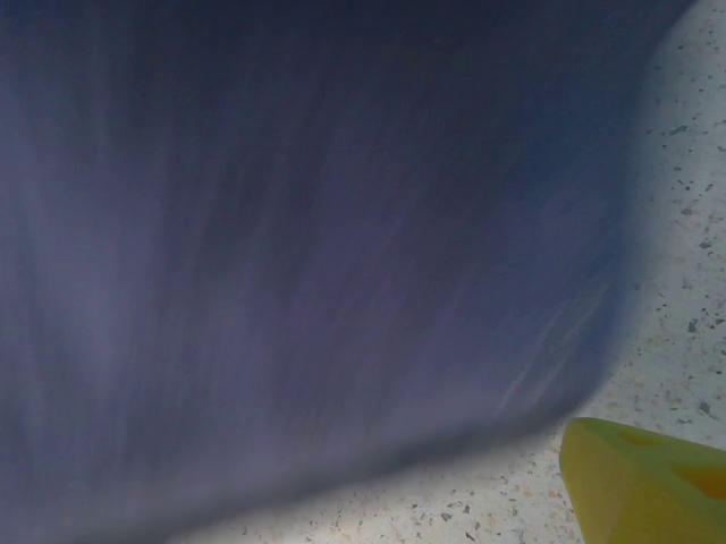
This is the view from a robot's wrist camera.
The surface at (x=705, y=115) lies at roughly 21 centimeters from the camera.
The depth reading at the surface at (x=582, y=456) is 8 centimeters.
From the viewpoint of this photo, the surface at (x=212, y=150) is 20 centimeters away.
